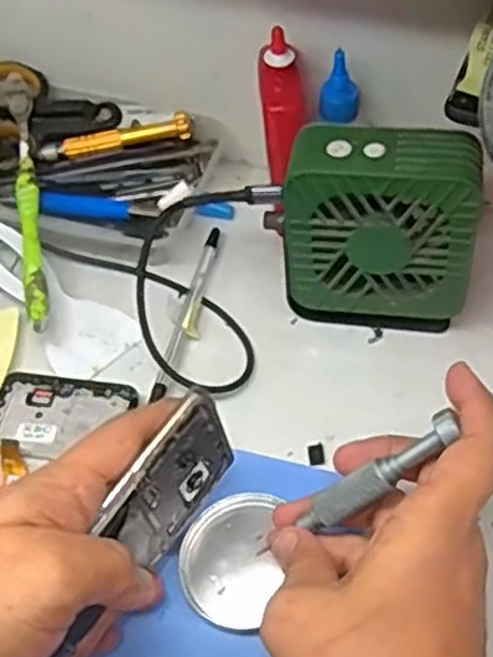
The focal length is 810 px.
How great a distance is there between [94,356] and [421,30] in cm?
25.4

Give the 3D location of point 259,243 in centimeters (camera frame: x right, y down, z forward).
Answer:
(0.9, -5.3, 51.3)

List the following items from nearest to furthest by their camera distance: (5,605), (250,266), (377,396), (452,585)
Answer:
(5,605)
(452,585)
(377,396)
(250,266)

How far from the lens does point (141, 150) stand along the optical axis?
20.64 inches

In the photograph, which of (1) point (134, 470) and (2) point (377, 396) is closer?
(1) point (134, 470)

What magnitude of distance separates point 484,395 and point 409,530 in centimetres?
7.6

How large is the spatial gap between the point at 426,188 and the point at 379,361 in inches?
4.47

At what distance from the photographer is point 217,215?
1.726 feet

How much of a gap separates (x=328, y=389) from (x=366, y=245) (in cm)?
8.5

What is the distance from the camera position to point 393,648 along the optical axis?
0.262m

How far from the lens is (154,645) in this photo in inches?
14.15

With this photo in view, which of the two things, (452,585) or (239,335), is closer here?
(452,585)

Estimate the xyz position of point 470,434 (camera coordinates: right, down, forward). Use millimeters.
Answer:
(87, 41, 306)

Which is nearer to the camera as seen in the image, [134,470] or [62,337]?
[134,470]

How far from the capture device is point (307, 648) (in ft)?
0.889

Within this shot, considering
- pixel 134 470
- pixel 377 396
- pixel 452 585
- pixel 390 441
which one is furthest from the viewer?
pixel 377 396

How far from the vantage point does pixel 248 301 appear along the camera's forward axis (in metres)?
0.482

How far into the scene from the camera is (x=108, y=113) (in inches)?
21.09

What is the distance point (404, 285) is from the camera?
433mm

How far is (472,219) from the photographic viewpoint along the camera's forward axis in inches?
15.36

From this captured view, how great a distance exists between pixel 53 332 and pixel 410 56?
252mm

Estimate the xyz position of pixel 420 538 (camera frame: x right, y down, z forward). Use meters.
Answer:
(0.061, 0.073, 0.273)

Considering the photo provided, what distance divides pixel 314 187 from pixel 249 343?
10.7cm
